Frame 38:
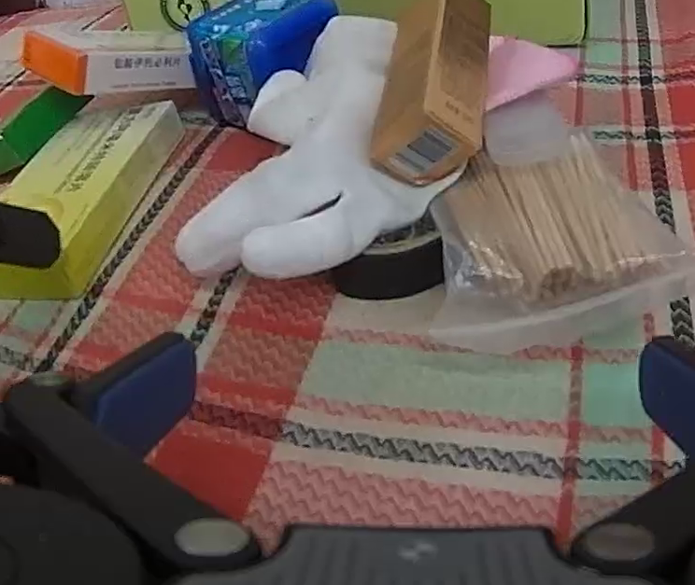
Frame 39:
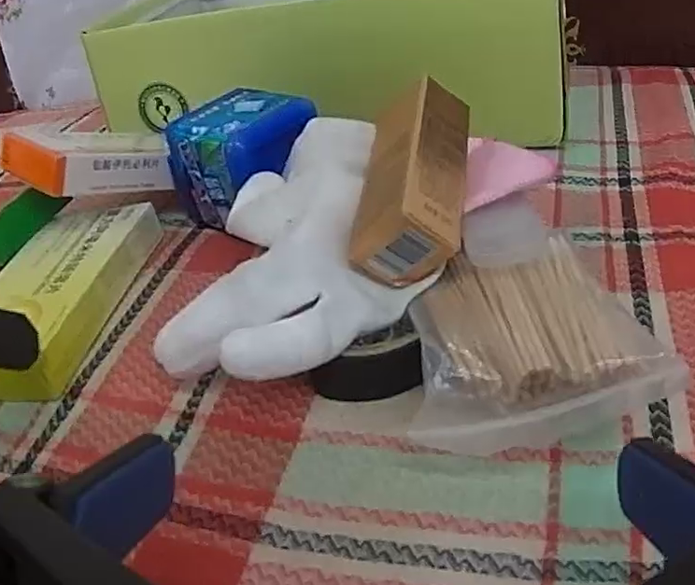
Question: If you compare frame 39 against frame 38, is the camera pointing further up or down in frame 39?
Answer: Up

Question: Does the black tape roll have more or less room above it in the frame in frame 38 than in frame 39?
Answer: Less

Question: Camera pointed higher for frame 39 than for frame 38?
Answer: Yes

